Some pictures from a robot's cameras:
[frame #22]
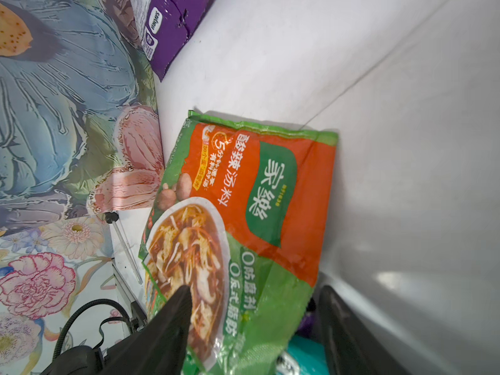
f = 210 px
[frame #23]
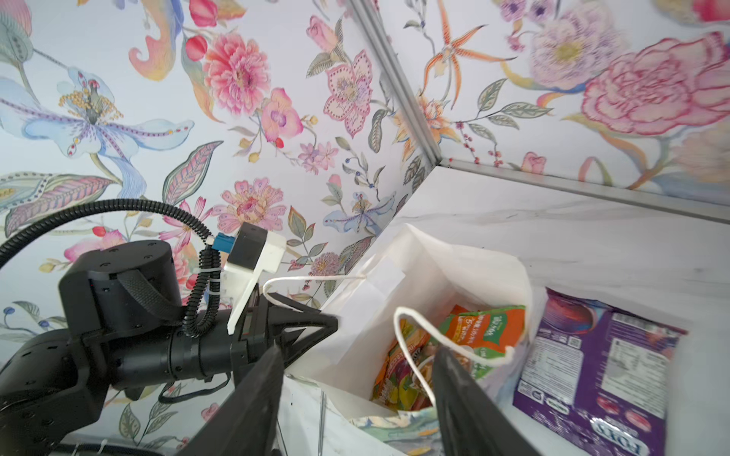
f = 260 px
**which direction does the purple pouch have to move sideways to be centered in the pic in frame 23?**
left

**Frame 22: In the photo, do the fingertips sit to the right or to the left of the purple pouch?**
right

